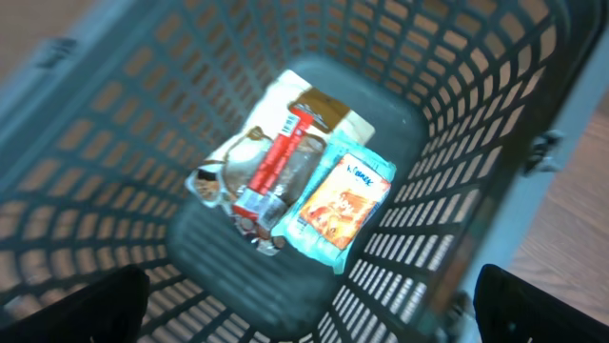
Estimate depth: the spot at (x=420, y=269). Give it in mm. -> about 212 millimetres
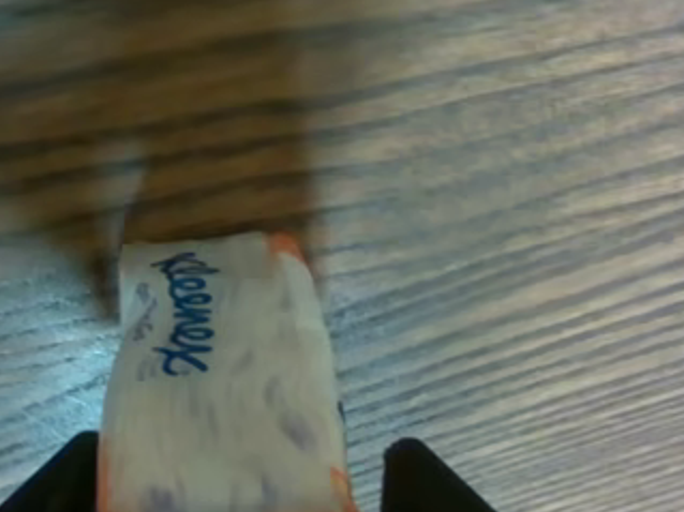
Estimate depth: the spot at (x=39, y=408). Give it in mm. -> about 113 millimetres
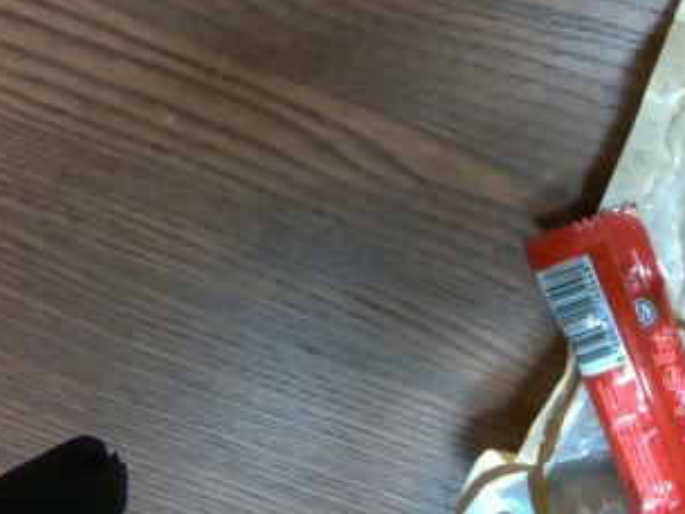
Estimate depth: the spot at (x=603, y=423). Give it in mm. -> about 197 millimetres
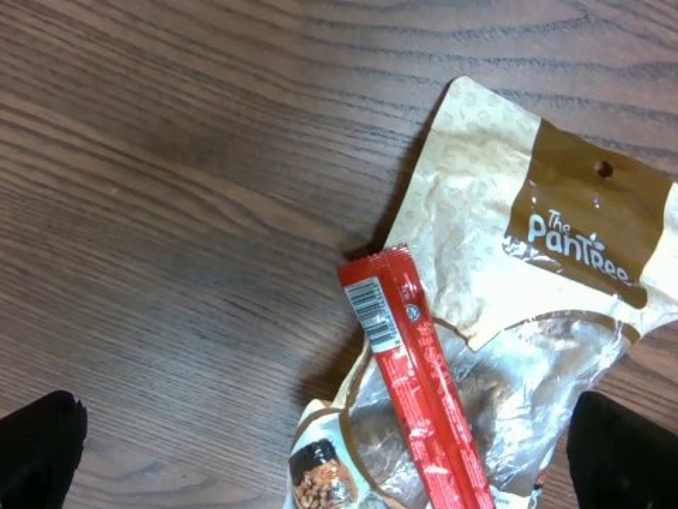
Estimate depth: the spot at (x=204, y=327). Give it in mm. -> about 227 millimetres
